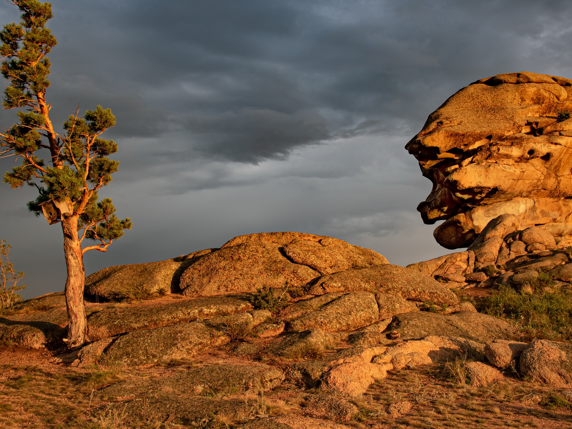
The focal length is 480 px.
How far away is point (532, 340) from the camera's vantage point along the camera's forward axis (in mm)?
12561

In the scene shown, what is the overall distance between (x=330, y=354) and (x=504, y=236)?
23.1 metres

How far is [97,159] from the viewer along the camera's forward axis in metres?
14.0

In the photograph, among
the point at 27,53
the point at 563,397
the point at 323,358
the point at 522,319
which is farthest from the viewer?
the point at 522,319

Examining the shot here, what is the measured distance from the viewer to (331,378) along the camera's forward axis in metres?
9.82

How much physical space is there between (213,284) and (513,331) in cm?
966

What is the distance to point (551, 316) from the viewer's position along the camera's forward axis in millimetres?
16899

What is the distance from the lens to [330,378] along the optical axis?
983 cm

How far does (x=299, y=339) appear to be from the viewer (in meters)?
12.0

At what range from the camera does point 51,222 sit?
13449mm

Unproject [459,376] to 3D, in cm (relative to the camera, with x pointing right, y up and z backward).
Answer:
(371, -347, -1002)

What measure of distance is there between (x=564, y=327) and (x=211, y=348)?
1163 cm

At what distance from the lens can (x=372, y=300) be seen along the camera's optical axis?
14.4 metres

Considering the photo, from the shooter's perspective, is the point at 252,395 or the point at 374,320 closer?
the point at 252,395

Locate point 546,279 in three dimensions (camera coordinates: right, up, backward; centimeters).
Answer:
(1212, -305, -2157)

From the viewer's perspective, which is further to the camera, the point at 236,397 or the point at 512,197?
the point at 512,197

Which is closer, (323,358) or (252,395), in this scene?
(252,395)

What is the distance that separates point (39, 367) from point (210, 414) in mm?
5791

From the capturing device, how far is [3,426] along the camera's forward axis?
27.4 feet

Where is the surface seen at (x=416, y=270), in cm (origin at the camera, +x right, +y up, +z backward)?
(549, -238, -1974)

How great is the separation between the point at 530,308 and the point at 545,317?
113 cm

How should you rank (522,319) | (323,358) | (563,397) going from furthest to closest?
(522,319) > (323,358) > (563,397)

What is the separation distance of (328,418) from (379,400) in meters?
1.41
